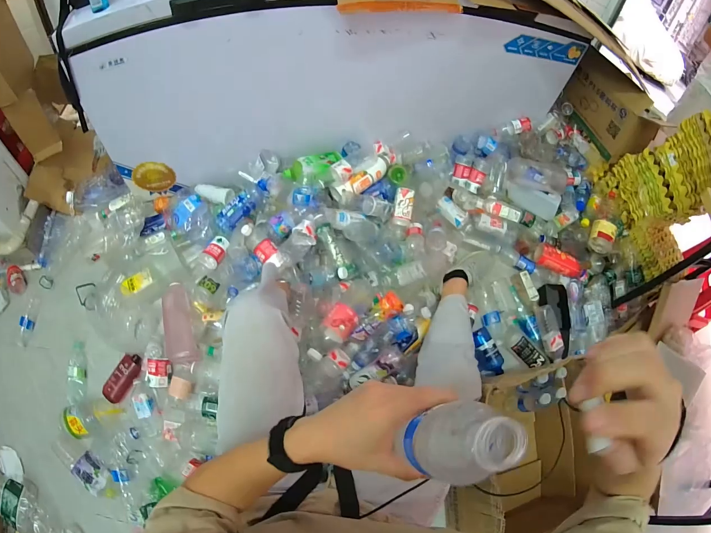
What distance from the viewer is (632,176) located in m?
1.070

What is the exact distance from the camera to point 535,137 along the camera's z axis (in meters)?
1.292

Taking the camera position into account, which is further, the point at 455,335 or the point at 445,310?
the point at 445,310

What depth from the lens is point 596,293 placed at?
1166 mm

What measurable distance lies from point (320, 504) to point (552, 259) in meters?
1.144

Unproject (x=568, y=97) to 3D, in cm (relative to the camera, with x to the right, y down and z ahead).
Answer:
(105.3, -79.4, 129.2)

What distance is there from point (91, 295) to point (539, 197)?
1.722m

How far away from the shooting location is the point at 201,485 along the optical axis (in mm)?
313

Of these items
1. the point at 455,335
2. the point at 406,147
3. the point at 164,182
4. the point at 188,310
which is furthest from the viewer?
the point at 406,147

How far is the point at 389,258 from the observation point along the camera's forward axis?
1.017 meters

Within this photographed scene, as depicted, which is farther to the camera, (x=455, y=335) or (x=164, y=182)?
(x=164, y=182)

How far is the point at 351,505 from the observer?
47.2 centimetres

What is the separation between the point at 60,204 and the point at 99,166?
0.264 m

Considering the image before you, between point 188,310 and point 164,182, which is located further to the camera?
point 164,182

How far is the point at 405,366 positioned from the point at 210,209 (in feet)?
2.701

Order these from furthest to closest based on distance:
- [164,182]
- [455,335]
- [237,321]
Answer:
[164,182] > [455,335] > [237,321]

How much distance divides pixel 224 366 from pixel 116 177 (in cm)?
105.1

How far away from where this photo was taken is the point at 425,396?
270 mm

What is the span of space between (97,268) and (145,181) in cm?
38.0

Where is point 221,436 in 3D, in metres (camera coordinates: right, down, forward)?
(-0.230, 0.304, 0.518)

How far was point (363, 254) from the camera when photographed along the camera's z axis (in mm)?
1018

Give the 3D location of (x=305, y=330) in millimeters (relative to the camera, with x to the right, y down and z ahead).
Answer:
(-136, 177, 933)

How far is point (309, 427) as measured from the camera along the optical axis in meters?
0.313
